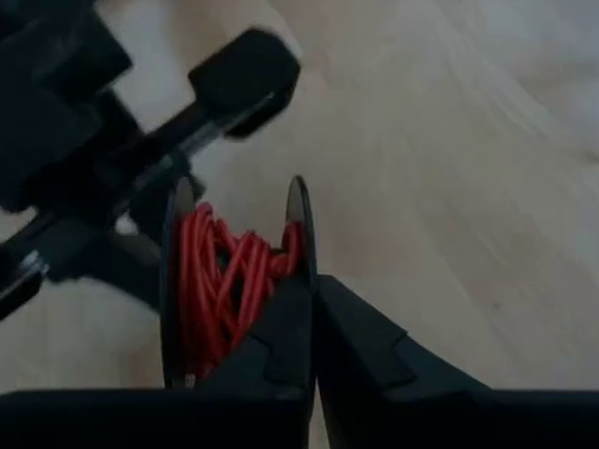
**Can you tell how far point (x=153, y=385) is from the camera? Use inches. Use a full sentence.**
The range from the camera to point (x=153, y=385) is 9.0 in.

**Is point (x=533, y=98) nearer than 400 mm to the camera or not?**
yes

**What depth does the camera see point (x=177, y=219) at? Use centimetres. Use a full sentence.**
Point (x=177, y=219) appears at a camera distance of 12.4 cm.

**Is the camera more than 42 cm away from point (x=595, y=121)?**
no

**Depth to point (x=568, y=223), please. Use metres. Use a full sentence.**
Point (x=568, y=223) appears at a camera distance of 0.215 m.

